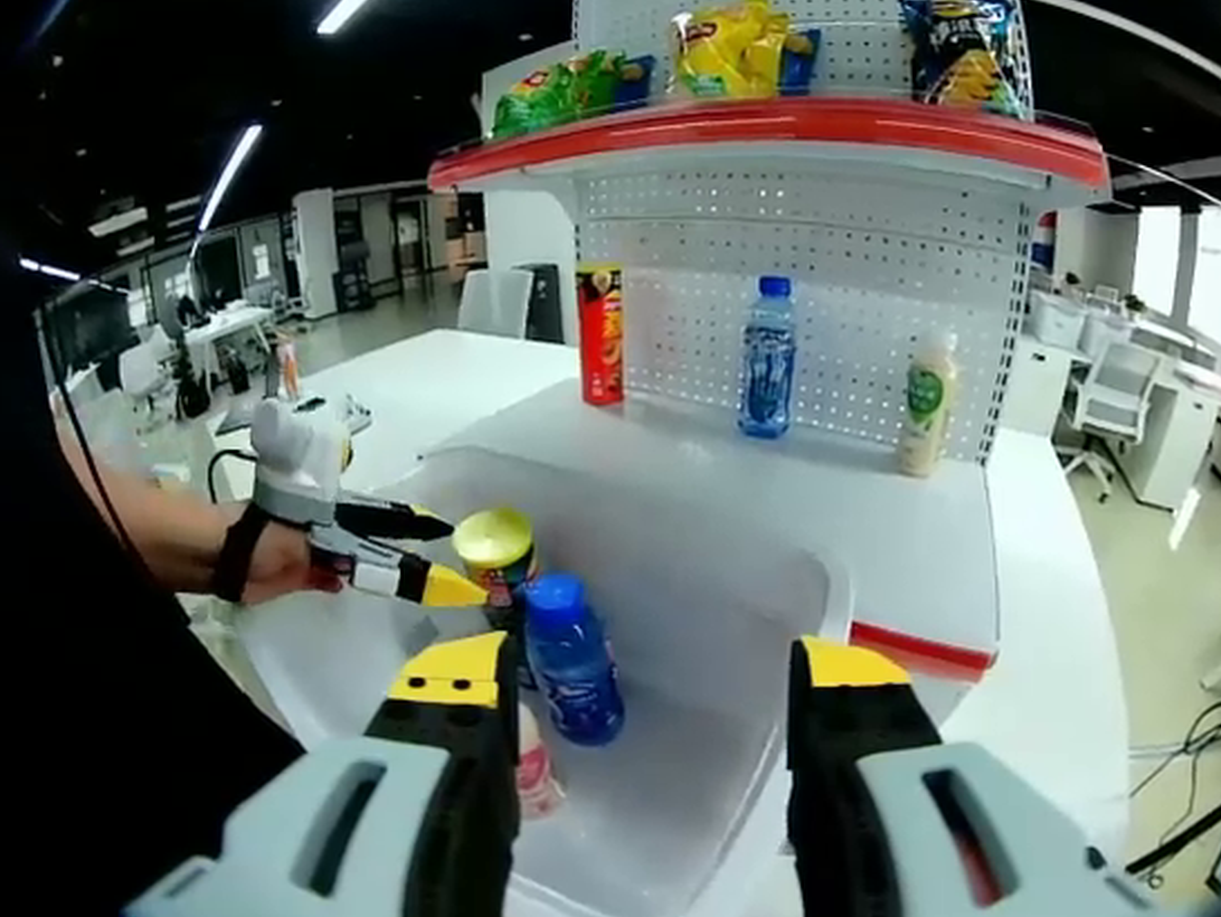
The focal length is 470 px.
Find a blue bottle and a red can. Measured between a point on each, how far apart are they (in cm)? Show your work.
Blue bottle: pixel (571, 658), depth ≈ 31.2 cm
Red can: pixel (600, 280), depth ≈ 64.7 cm
Difference in the image plane ≈ 37.1 cm
Depth difference = 64.7 − 31.2 = 33.5 cm
Straight-line distance = √(difference in the image plane² + depth difference²) = √(37.1² + 33.5²) = 50.0 cm
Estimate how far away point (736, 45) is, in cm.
37.8
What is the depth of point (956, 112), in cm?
21.6
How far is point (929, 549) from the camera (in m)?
0.392
